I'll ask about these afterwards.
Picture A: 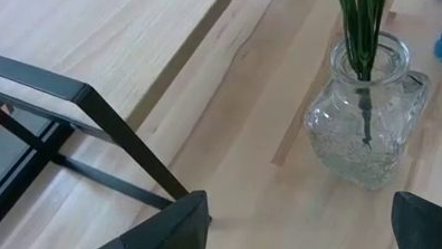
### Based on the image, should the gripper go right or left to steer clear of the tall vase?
Left

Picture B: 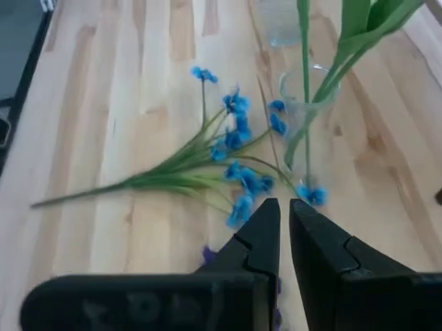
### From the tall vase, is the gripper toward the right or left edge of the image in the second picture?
Left

